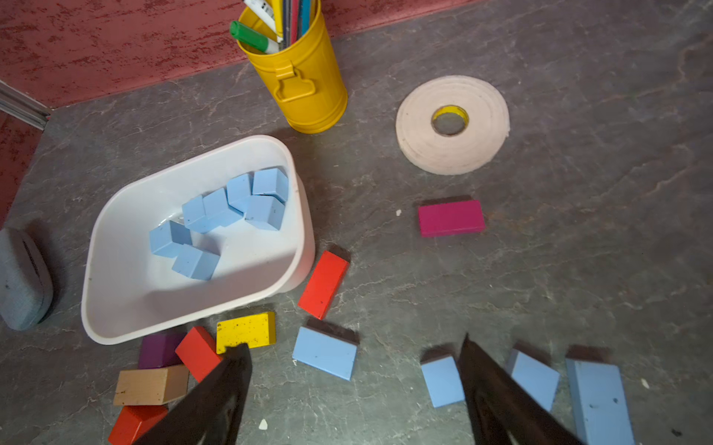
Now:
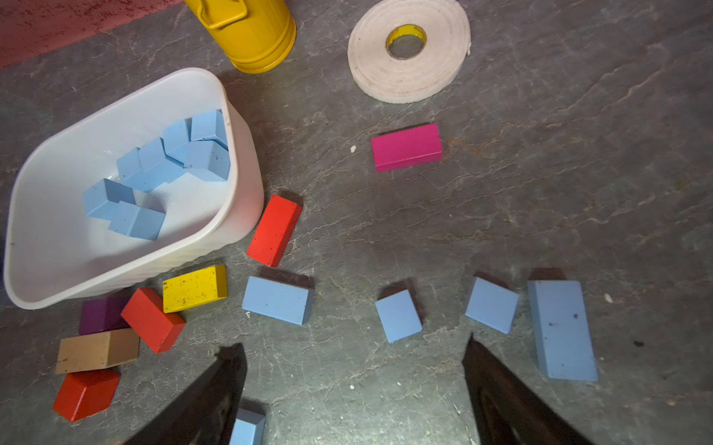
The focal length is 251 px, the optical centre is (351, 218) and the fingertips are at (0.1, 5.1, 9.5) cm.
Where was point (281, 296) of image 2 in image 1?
[331, 349]
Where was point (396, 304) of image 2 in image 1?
[440, 369]
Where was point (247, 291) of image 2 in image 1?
[298, 341]
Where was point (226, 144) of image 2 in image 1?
[285, 200]
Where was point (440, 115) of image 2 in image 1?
[480, 190]
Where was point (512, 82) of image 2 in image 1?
[548, 166]
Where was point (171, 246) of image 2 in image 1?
[242, 299]
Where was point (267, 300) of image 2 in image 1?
[317, 352]
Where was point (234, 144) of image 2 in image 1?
[301, 208]
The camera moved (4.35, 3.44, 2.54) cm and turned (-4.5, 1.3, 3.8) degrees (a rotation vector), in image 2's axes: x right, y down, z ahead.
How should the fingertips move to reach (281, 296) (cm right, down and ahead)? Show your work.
In image 1: (331, 349)
Lens distortion: small
Without the rotation = (331, 349) rotated by (4.5, -1.3, -3.8) degrees = (334, 326)
Parallax in x = 334 - 281 = 53 px
Pixels from centre = 334 - 351 = -17 px
Depth = (focal length * move right - pixels from centre * move ahead) / parallax = (251 * 4.35 - (-17) * 2.54) / 53 = (1091.85 - (-43.18)) / 53 = 1135.03 / 53 = 21.4 cm
Right of the camera ≈ -5.9 cm
Down from the camera ≈ 6.2 cm
From the fingertips = (right, down, depth) - fingertips = (-5.9, 6.2, 21.4) - (0.1, 5.1, 9.5) = (-6.0, 1.1, 11.9) cm
If I closed now, would that point be between the fingertips? no
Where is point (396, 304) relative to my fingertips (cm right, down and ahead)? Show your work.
In image 1: (440, 369)
Lens distortion: small
Without the rotation = (440, 369) rotated by (4.5, -1.3, -3.8) degrees = (439, 337)
Parallax in x = 439 - 396 = 43 px
Pixels from centre = 439 - 351 = 88 px
Depth = (focal length * move right - pixels from centre * move ahead) / parallax = (251 * 4.35 - 88 * 2.54) / 43 = (1091.85 - 223.52) / 43 = 868.33 / 43 = 20.2 cm
Right of the camera ≈ 3.6 cm
Down from the camera ≈ 6.5 cm
From the fingertips = (right, down, depth) - fingertips = (3.6, 6.5, 20.2) - (0.1, 5.1, 9.5) = (3.5, 1.4, 10.7) cm
If I closed now, would that point be between the fingertips? no
